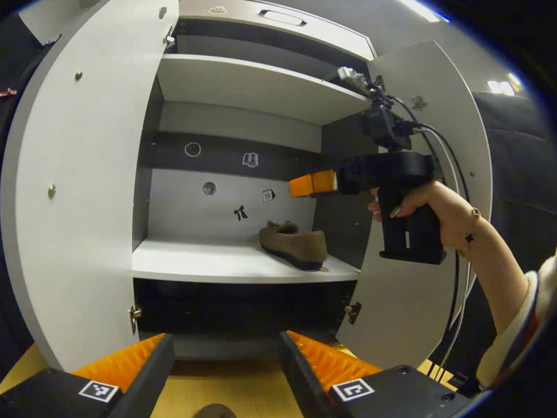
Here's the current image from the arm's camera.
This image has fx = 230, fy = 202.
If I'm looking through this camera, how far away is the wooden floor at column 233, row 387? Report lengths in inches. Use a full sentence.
The wooden floor at column 233, row 387 appears at a camera distance of 13.9 in.
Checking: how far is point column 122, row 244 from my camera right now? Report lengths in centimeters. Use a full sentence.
Seen from the camera, point column 122, row 244 lies at a depth of 26.2 cm.
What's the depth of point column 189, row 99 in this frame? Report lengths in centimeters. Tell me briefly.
Point column 189, row 99 is at a depth of 55.0 cm.
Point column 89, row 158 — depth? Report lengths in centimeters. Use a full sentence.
Point column 89, row 158 appears at a camera distance of 14.6 cm.
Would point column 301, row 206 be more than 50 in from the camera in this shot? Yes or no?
no
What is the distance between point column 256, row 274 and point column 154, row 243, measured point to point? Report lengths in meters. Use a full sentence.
The estimated distance from point column 154, row 243 to point column 256, row 274 is 0.277 m.
